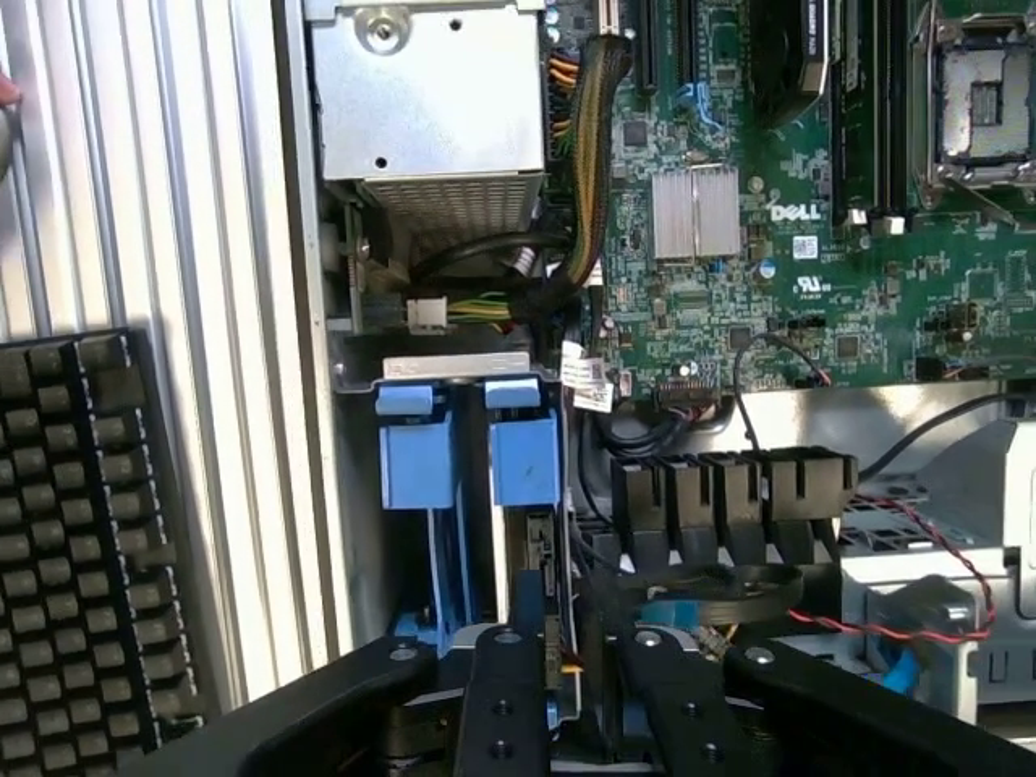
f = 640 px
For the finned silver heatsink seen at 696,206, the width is 44 mm.
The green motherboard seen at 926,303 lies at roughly 337 mm from the camera.
